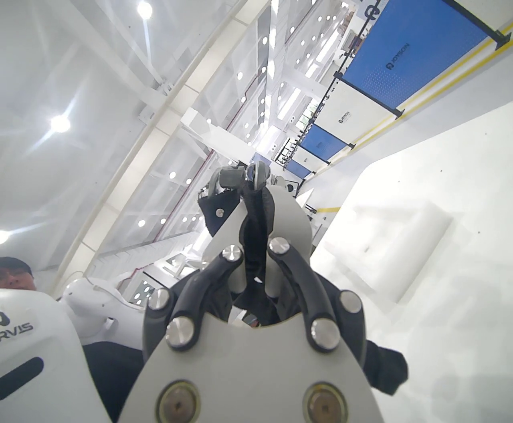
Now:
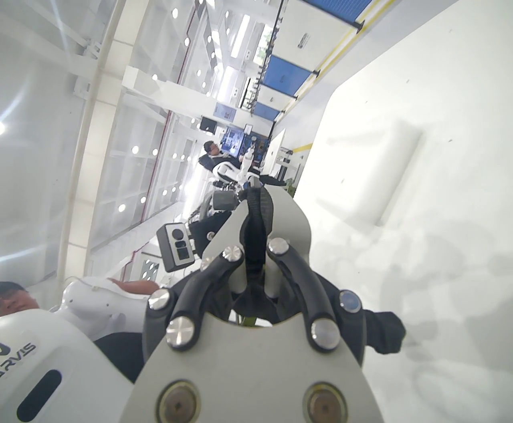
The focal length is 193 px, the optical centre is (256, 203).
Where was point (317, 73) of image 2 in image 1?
[352, 146]
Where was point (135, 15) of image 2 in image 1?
[207, 71]
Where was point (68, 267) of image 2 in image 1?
[71, 265]
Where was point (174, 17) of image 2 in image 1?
[238, 79]
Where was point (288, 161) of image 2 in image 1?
[310, 218]
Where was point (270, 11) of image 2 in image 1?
[319, 88]
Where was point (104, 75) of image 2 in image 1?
[168, 109]
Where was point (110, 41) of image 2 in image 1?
[182, 85]
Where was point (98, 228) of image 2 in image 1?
[114, 236]
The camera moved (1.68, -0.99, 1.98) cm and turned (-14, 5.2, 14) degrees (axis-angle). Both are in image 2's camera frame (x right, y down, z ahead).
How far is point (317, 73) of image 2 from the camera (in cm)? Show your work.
In image 1: (352, 146)
Lens distortion: small
With the camera's turn undone = (352, 146) rotated by (14, -5.2, -14) degrees = (318, 71)
Parallax in y = 71 - 73 = -2 px, too small to triangulate
Estimated depth: about 354.7 cm
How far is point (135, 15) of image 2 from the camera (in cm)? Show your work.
In image 1: (207, 71)
Lens distortion: too large to triangulate
Estimated depth: about 327.8 cm
